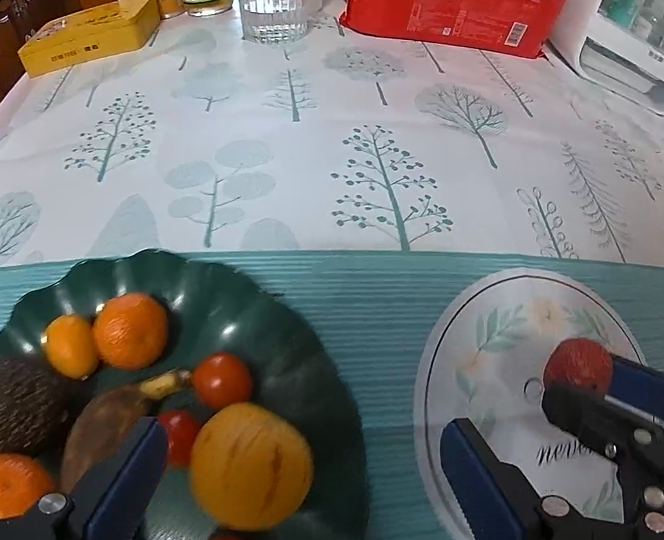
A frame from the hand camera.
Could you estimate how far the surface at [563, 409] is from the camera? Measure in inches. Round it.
5 inches, roughly.
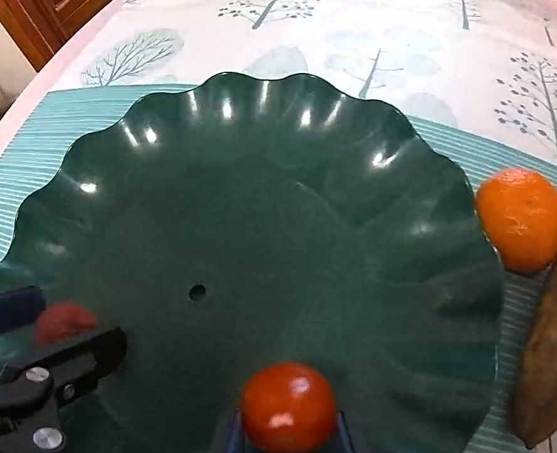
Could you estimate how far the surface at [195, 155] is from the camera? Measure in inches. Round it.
8 inches, roughly.
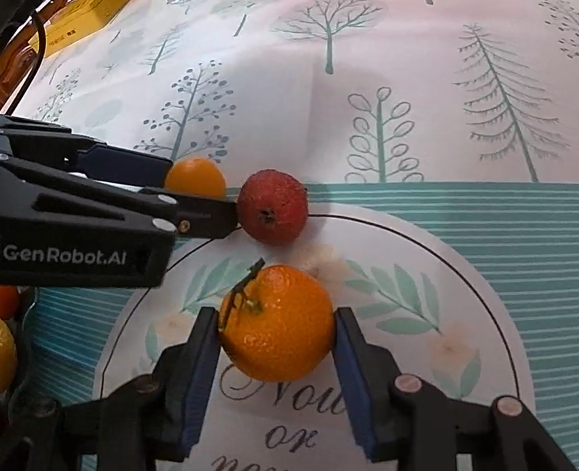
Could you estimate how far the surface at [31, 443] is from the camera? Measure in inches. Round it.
2 inches, roughly.
